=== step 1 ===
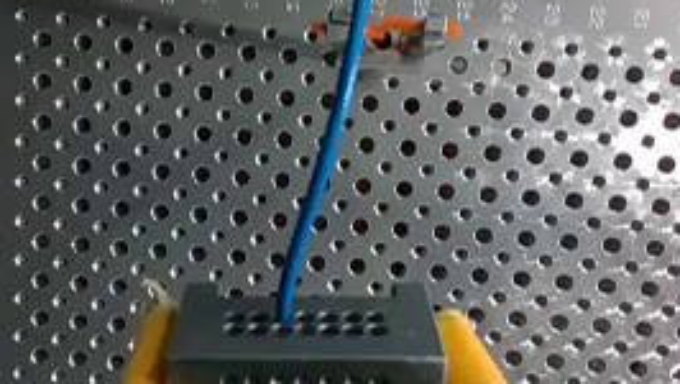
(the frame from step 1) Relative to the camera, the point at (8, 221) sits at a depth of 38 centimetres.
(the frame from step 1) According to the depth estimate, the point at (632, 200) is 38 centimetres from the camera.
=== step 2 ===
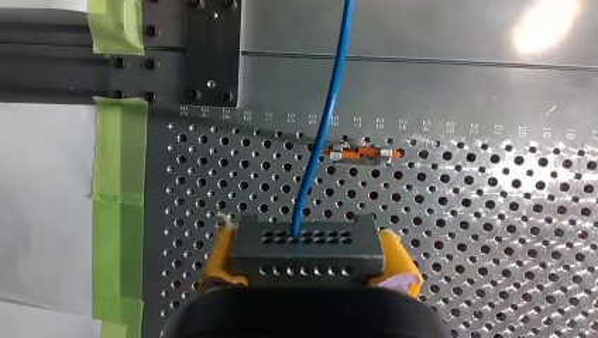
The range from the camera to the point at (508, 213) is 37 centimetres.
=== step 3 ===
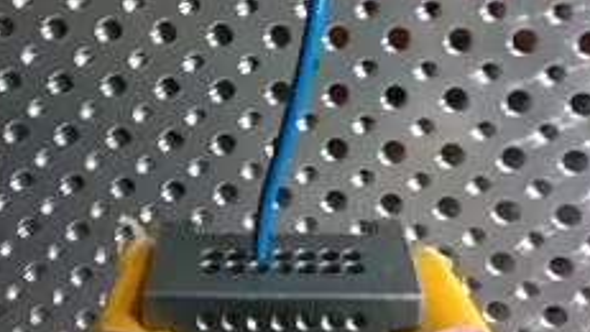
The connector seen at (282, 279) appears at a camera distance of 11 centimetres.
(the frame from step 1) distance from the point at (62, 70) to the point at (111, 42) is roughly 3 centimetres
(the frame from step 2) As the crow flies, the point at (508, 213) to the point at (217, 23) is 31 centimetres.
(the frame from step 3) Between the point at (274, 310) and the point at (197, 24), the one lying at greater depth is the point at (197, 24).
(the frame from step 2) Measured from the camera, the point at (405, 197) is 38 centimetres away.
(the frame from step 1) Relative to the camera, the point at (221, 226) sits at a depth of 38 centimetres.
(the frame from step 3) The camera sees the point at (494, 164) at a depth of 27 centimetres.
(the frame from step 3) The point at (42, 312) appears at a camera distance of 32 centimetres.
